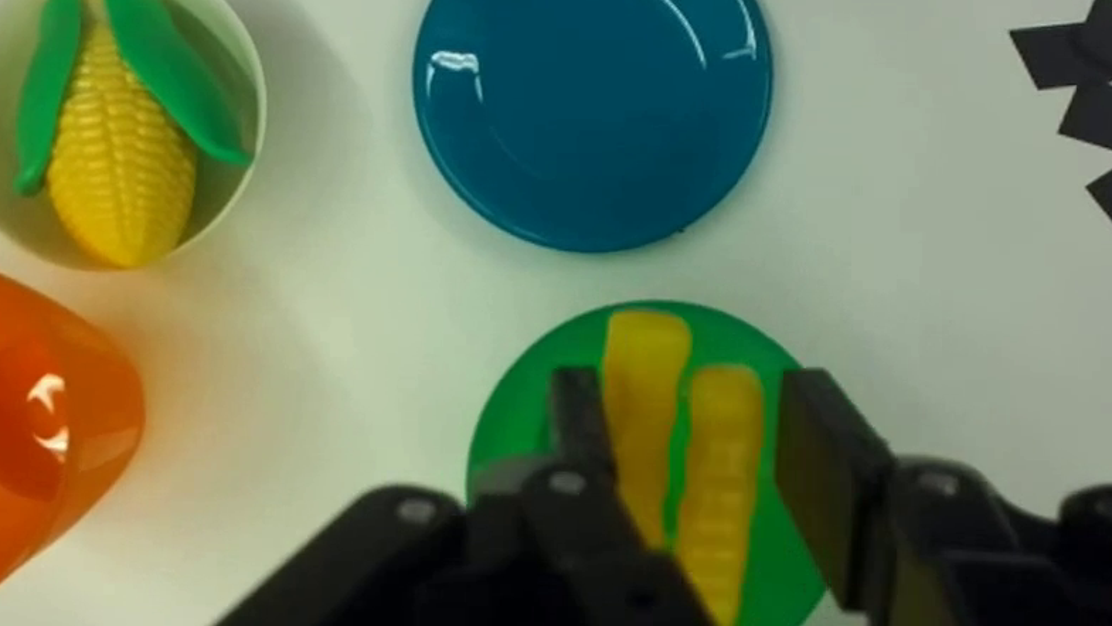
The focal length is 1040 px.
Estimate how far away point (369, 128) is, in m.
0.291
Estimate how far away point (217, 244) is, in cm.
29.0
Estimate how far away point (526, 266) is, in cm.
28.7
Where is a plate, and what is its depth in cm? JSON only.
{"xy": [781, 592], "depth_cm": 21.0}
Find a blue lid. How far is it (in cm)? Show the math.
Pixel: (592, 54)
Edges: (423, 20), (761, 133)
Size in the image = √((761 - 423)² + (133 - 20)²) = 356 px
Physical size ≈ 9.6 cm
Depth = focal length × physical size / size in the image = 1040 × 9.6 / 356 = 28.0 cm
